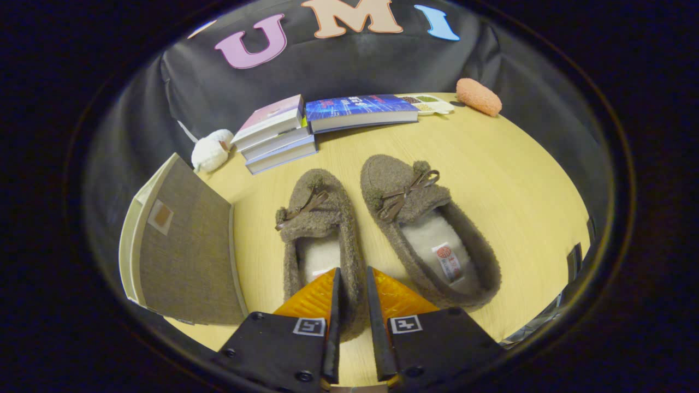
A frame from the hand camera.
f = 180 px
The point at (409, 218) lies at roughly 16.8 cm from the camera.
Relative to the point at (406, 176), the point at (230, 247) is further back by 4.2 cm.
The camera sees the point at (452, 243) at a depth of 17.6 cm.
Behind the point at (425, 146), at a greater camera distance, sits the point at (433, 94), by 21.8 cm.
